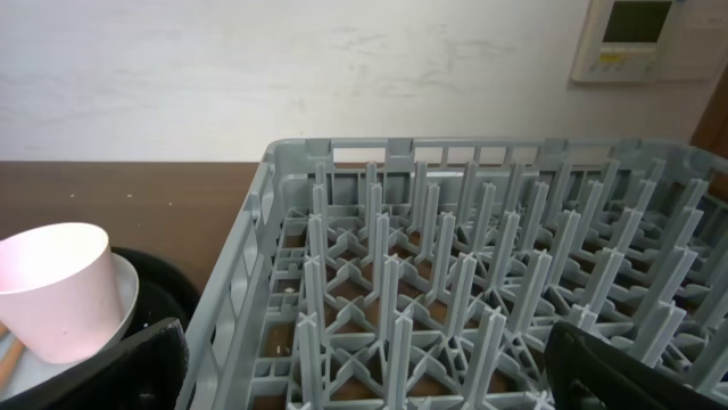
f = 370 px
Left or right: where is the pink cup relative to the jaws? Answer in a sentence. -> The pink cup lies to the gripper's left.
Along the line the hand is pointing, how far ahead of the fingertips does the pink cup lie? In inches, please. Answer in a sentence. -> The fingertips would draw even with the pink cup after a forward move of 4.6 inches.
